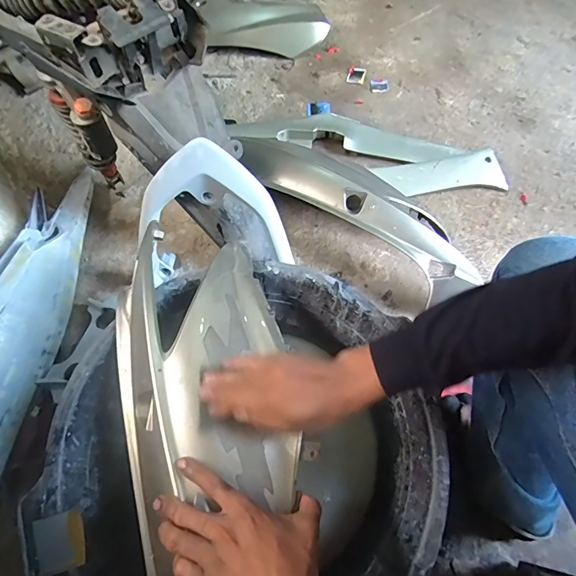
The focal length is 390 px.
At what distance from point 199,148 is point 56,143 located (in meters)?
0.621

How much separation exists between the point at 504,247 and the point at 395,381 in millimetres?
624

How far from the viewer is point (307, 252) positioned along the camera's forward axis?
0.858 m

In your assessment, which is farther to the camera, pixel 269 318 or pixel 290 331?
pixel 290 331

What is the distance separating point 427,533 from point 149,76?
0.725 metres

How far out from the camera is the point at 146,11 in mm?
528

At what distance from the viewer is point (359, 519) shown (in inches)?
21.74

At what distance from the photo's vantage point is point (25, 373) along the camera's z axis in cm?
68.2

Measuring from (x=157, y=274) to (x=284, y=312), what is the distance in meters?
0.321

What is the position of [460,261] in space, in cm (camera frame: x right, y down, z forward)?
(32.3, -5.0, 73.4)

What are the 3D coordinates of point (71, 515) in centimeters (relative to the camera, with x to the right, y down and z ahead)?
(-23.1, 24.3, 41.8)

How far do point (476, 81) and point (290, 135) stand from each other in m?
0.541

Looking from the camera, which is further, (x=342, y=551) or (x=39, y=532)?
(x=342, y=551)

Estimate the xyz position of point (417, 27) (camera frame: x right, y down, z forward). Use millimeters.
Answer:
(385, -772, 1160)

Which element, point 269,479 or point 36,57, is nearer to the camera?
point 269,479

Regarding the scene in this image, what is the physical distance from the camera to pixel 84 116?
2.175 ft

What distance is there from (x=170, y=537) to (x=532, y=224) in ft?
3.006

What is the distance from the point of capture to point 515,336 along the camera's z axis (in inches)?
13.02

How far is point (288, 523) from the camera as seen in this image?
1.181 ft

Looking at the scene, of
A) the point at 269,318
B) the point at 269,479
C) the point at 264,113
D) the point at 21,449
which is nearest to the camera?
the point at 269,479

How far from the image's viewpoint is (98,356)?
0.506m

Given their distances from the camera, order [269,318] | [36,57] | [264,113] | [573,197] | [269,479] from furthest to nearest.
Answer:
[264,113] → [573,197] → [36,57] → [269,318] → [269,479]

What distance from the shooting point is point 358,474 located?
0.574 meters
